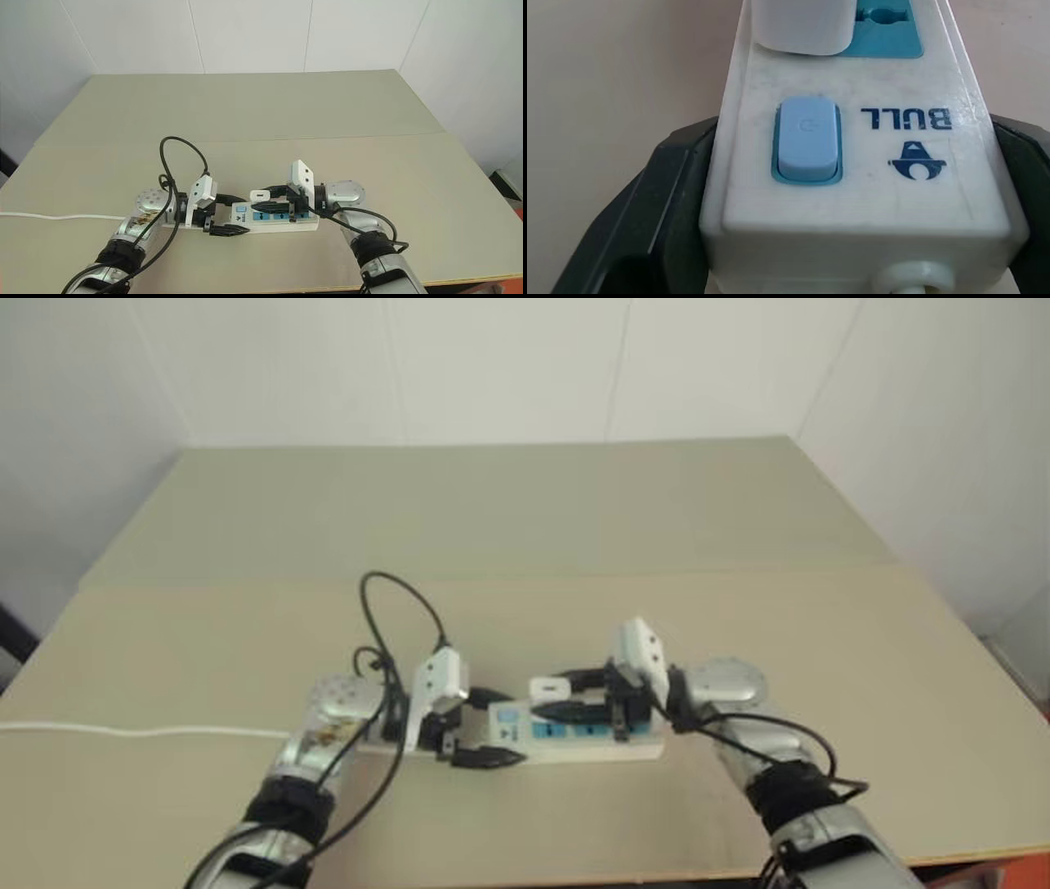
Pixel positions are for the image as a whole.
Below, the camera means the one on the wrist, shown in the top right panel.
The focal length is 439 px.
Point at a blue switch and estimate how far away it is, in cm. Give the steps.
Position in the image: (807, 138)
Endpoints: (774, 140), (841, 140)
Apparent size = 841 - 774 = 67 px
Physical size ≈ 1.3 cm
Depth = focal length × physical size / apparent size = 439 × 1.3 / 67 = 8.5 cm
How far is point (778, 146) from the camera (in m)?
0.084
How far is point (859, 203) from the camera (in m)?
0.078
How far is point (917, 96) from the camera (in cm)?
9.6
